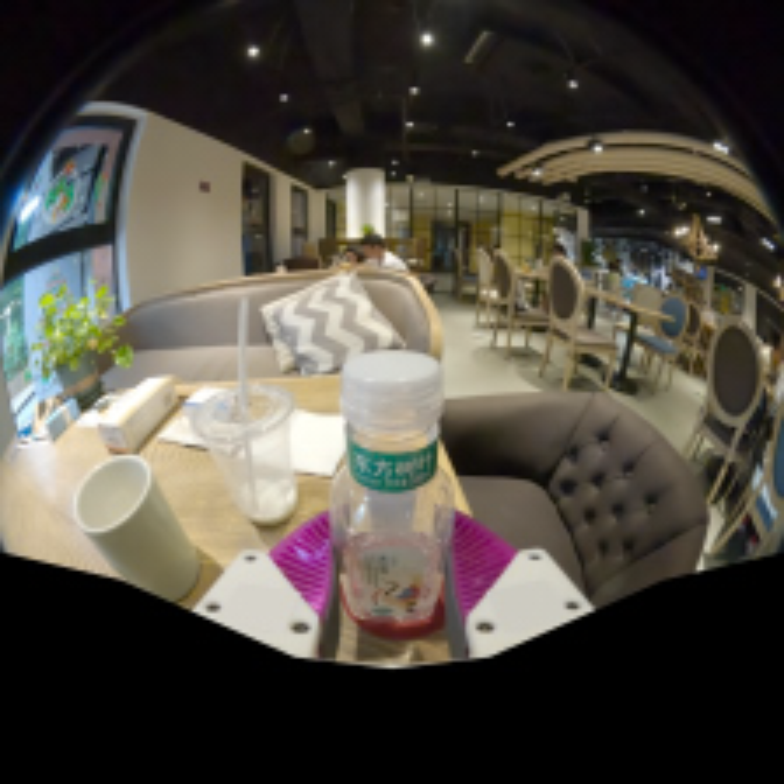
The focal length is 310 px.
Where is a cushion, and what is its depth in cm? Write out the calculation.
Pixel: (337, 323)
Endpoints: (293, 349), (374, 308)
Size in the image = sqrt((374 - 293)**2 + (349 - 308)**2) = 91 px
Physical size ~ 35.2 cm
Distance from the camera = focal length * physical size / size in the image = 310 * 35.2 / 91 = 119.9 cm
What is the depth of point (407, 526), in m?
0.099
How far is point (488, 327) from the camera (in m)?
3.772
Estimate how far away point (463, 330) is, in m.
3.613
